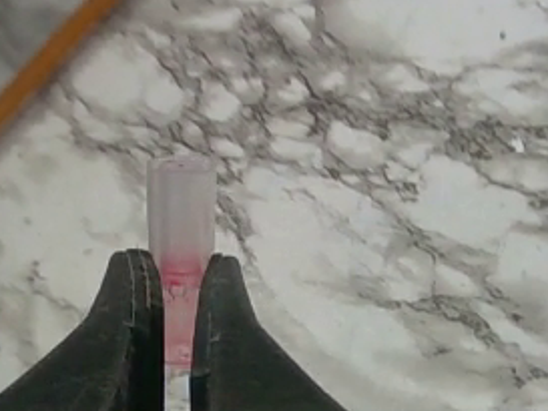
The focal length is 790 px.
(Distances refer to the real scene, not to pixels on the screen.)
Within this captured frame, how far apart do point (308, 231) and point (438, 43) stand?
13.3 centimetres

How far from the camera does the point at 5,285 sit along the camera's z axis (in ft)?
1.520

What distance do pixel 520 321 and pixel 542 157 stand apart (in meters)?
0.086

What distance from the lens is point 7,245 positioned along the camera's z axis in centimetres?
47.8

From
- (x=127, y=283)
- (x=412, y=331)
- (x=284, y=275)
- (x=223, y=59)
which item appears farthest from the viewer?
(x=223, y=59)

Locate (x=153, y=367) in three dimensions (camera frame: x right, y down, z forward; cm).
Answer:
(-1.8, 2.4, 11.7)

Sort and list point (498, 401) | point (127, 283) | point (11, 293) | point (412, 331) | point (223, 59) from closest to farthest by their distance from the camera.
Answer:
point (127, 283)
point (498, 401)
point (412, 331)
point (11, 293)
point (223, 59)

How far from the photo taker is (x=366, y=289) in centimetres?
39.0

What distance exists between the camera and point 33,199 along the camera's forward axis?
490 mm

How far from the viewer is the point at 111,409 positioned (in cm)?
7.9

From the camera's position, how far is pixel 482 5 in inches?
17.78

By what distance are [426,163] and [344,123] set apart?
0.054m

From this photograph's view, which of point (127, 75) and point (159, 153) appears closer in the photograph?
point (159, 153)

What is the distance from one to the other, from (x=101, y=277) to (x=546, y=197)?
0.786 feet

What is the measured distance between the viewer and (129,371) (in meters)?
0.092

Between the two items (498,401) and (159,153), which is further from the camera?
(159,153)

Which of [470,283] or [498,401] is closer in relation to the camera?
[498,401]

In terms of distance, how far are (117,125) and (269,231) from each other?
0.454 feet

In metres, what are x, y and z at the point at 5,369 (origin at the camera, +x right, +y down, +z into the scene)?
(-0.151, 0.092, 0.434)

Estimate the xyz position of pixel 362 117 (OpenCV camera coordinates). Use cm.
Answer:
(4.8, -4.9, 44.1)

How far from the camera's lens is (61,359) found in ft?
0.307

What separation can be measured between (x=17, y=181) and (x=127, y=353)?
1.421ft

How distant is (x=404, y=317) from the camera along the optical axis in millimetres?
378
